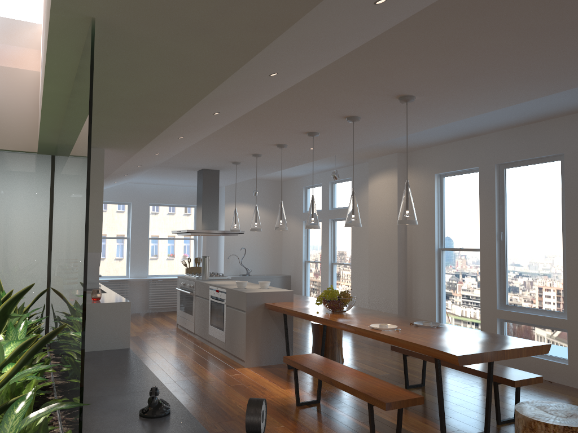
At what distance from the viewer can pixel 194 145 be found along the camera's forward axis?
231 inches

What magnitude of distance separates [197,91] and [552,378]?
4567mm

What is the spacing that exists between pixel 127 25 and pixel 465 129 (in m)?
4.54

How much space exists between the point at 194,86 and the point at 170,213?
7.71m

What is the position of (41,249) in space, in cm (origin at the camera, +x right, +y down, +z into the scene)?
(-250, 33, 506)

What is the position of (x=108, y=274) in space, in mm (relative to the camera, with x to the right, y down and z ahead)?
(-3479, 1123, 9626)

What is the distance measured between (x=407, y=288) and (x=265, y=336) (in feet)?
8.01

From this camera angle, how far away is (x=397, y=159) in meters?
7.20

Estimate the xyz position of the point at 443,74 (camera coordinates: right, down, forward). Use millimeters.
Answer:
(1031, -952, 3342)

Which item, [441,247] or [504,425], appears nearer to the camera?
[504,425]

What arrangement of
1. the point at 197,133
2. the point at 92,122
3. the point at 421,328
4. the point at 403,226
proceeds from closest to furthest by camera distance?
the point at 92,122, the point at 421,328, the point at 197,133, the point at 403,226

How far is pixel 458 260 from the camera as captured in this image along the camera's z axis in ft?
20.9

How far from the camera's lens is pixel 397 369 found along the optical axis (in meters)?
5.57

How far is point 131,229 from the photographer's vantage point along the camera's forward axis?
977 cm

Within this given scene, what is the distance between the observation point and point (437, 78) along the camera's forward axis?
344 cm

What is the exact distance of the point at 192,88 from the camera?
2.86 metres

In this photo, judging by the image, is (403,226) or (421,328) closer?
(421,328)

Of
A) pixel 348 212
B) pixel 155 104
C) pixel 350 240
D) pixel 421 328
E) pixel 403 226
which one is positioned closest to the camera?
pixel 155 104

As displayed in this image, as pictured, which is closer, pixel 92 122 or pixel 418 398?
pixel 418 398

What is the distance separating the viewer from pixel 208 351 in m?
6.37

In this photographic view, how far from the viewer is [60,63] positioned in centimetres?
249

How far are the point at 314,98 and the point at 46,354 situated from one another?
266 cm

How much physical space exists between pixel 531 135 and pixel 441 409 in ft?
11.0
